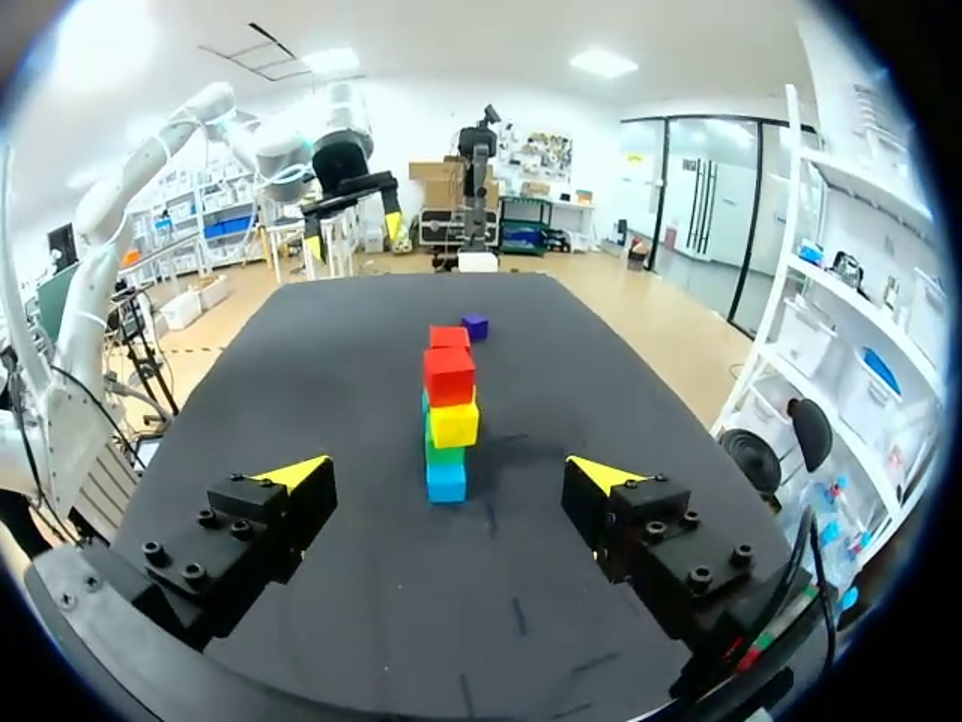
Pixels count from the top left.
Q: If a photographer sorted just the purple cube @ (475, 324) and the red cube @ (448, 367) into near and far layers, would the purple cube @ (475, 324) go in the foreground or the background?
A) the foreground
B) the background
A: B)
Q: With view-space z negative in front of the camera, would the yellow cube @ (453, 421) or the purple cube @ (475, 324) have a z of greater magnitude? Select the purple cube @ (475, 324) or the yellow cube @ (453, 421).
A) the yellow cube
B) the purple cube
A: B)
